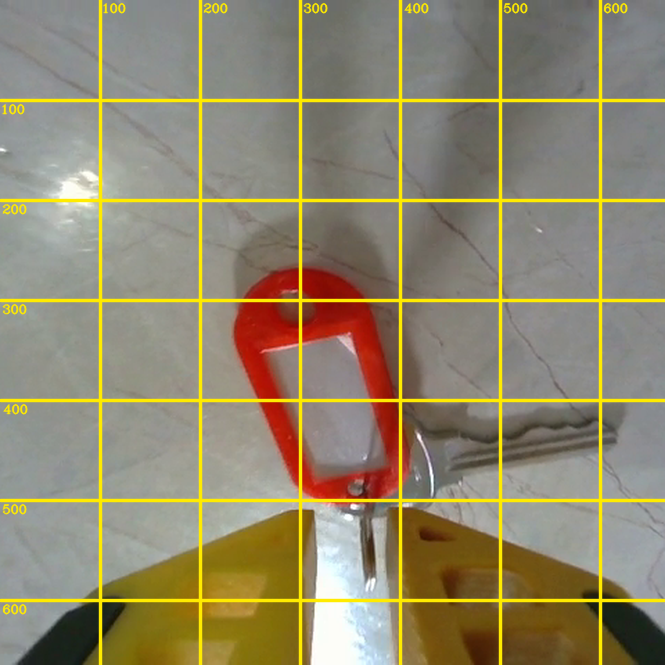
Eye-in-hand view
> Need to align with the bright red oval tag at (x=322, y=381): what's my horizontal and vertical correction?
0.5 centimeters to the left, 2.5 centimeters up
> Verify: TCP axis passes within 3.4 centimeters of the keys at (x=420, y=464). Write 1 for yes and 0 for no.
1
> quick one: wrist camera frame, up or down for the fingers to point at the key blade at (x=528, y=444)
up
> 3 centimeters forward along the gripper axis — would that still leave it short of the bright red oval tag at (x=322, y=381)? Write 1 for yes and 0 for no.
0
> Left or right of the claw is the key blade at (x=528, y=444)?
right
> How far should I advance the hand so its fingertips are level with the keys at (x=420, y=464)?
roughly 1.4 centimeters
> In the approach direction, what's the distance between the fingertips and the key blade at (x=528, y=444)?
roughly 1.3 centimeters
